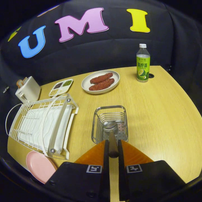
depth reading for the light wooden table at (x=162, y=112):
264 millimetres
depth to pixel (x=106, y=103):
366 millimetres
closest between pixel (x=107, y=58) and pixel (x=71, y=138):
Pixel (x=71, y=138)
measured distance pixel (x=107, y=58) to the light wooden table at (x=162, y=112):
539 millimetres
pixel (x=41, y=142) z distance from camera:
167 millimetres
